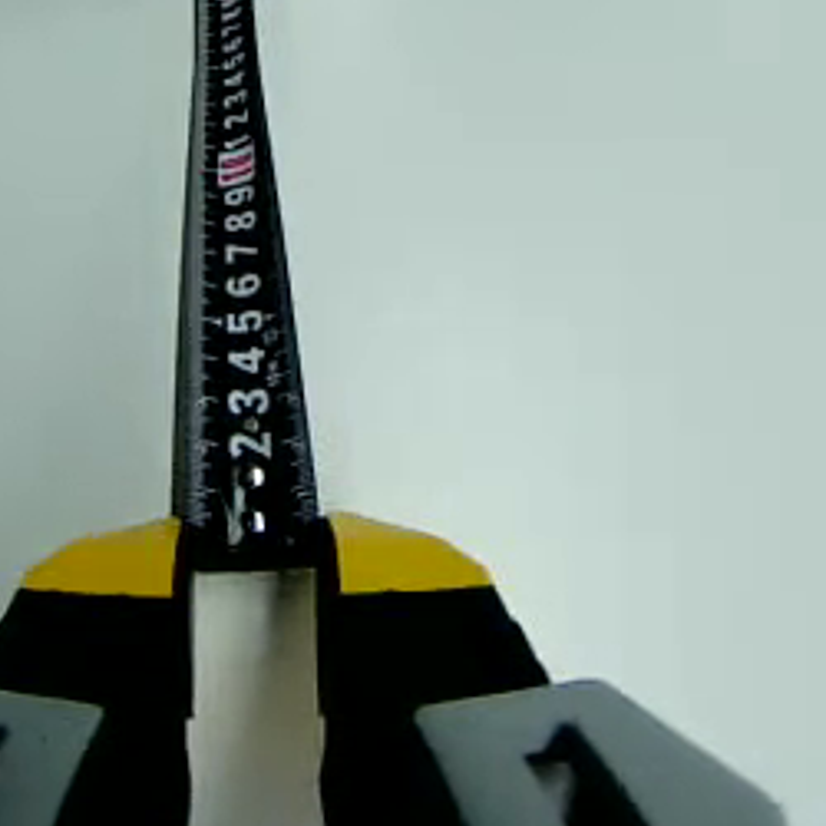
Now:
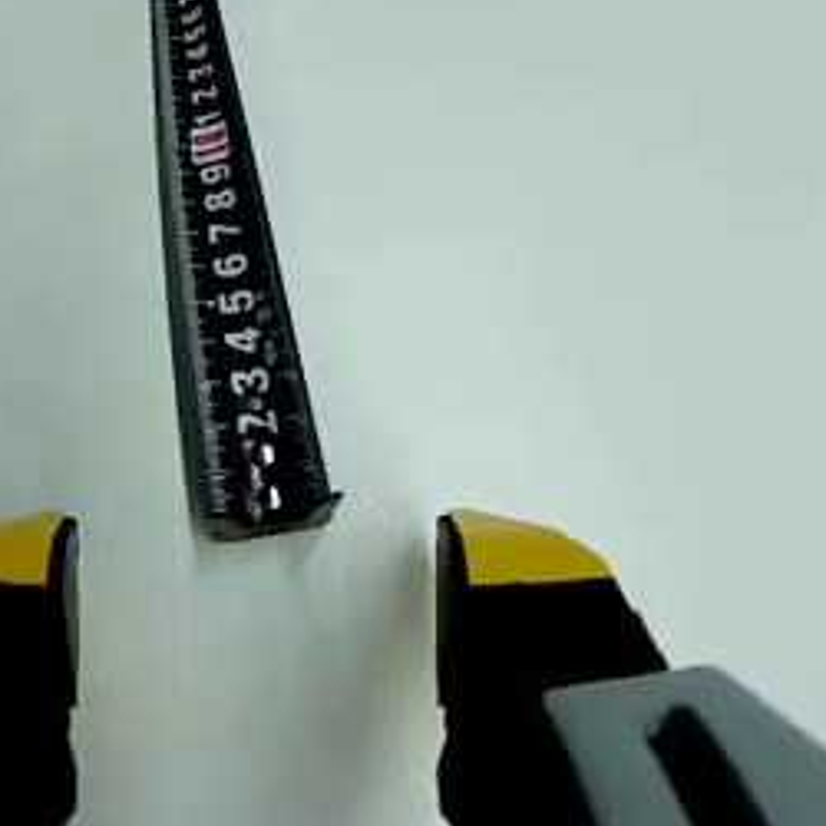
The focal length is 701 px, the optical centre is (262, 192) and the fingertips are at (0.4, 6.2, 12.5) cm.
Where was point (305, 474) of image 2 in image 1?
[295, 500]
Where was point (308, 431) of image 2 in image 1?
[304, 456]
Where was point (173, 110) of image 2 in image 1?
[204, 135]
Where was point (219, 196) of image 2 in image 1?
[240, 218]
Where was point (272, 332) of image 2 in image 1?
[277, 353]
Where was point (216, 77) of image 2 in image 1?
[249, 103]
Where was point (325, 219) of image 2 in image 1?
[345, 247]
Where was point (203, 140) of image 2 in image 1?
[230, 163]
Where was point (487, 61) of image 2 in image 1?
[526, 103]
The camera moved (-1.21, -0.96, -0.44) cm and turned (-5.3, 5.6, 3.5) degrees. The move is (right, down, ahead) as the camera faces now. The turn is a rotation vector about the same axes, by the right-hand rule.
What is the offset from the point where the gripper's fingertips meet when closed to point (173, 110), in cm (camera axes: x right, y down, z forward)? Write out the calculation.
In image 1: (204, 135)
Lens distortion: small
With the camera's turn undone = (204, 135) rotated by (5.3, -5.6, -3.5) degrees = (128, 74)
Shift in x = 128 - 173 = -45 px
Pixels from centre = 128 - 262 = -134 px
Depth = (focal length · move right - pixels from centre · move ahead) / shift = (701 · (-1.21) - (-134) · (-0.44)) / (-45) = (-848.21 - 58.96) / (-45) = -907.17 / (-45) = 20.2 cm
Right of the camera = (x - centre x) · depth / focal length = (173 - 262) · 20.2 / 701 = -2.6 cm
Down from the camera = (y - centre y) · depth / focal length = (110 - 192) · 20.2 / 701 = -2.4 cm
From the fingertips = (right, down, depth) - fingertips = (-2.6, -2.4, 20.2) - (0.4, 6.2, 12.5) = (-3.0, -8.6, 7.7) cm
If I closed now, would that point be between the fingertips? no
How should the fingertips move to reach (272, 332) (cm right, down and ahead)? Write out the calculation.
In image 1: (277, 353)
Lens distortion: small
With the camera's turn undone = (277, 353) rotated by (5.3, -5.6, -3.5) degrees = (216, 287)
Shift in x = 216 - 272 = -56 px
Pixels from centre = 216 - 262 = -46 px
Depth = (focal length · move right - pixels from centre · move ahead) / shift = (701 · (-1.21) - (-46) · (-0.44)) / (-56) = (-848.21 - 20.24) / (-56) = -868.45 / (-56) = 15.5 cm
Right of the camera = (x - centre x) · depth / focal length = (272 - 262) · 15.5 / 701 = 0.2 cm
Down from the camera = (y - centre y) · depth / focal length = (332 - 192) · 15.5 / 701 = 3.1 cm
From the fingertips = (right, down, depth) - fingertips = (0.2, 3.1, 15.5) - (0.4, 6.2, 12.5) = (-0.2, -3.1, 3.0) cm
If I closed now, would that point be between the fingertips? no
